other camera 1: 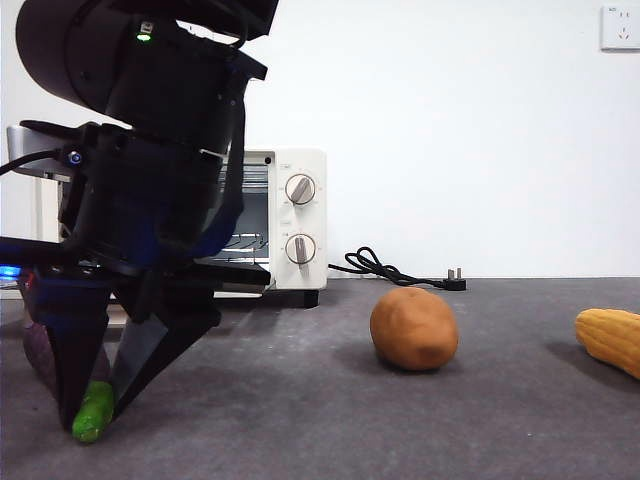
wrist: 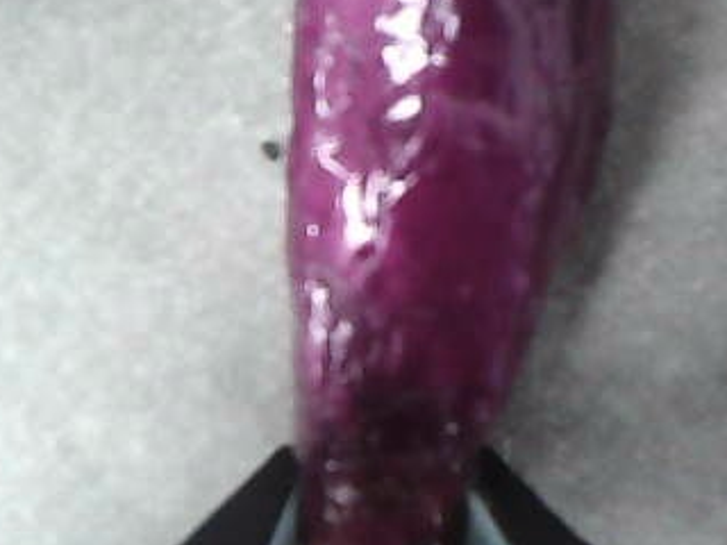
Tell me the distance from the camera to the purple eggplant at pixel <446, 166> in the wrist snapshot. Somewhere near 9.9 cm.
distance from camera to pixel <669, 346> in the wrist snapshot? That's 12.8 cm.
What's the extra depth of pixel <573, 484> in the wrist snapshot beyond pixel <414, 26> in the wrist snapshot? by 3.4 cm
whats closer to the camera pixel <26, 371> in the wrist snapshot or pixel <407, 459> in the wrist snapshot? Closer: pixel <407, 459> in the wrist snapshot
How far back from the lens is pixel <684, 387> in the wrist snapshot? Close to 12.8 cm.
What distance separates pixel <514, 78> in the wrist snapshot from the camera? 9.8 cm, roughly.
